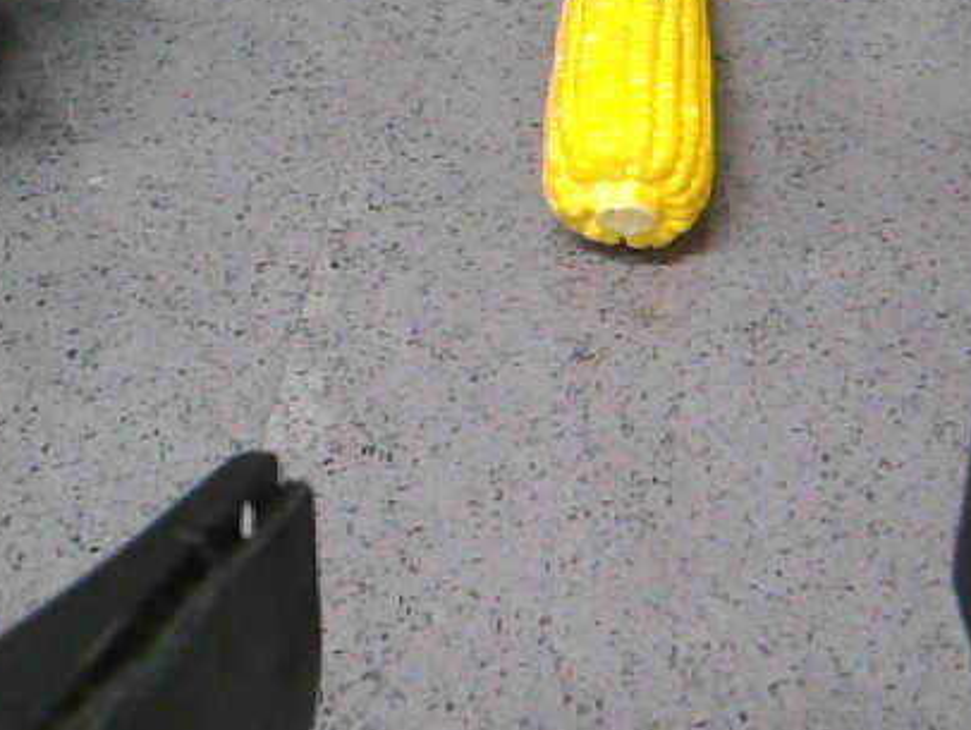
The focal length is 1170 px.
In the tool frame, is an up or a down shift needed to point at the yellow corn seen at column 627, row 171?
Shift down.

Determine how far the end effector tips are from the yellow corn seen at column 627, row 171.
The fingertips are 8.7 inches from the yellow corn.

